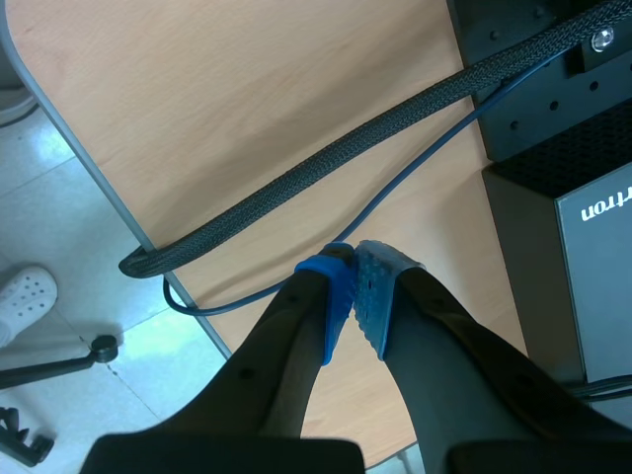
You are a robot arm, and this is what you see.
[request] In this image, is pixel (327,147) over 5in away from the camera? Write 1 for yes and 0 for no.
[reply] 1
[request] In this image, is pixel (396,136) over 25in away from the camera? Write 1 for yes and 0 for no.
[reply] 0
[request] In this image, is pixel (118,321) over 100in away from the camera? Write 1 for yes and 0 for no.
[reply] 0
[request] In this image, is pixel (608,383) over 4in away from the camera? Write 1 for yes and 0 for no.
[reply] 1
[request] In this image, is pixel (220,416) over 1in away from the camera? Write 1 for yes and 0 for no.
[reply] 1
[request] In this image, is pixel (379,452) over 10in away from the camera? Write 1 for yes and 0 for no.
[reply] 1
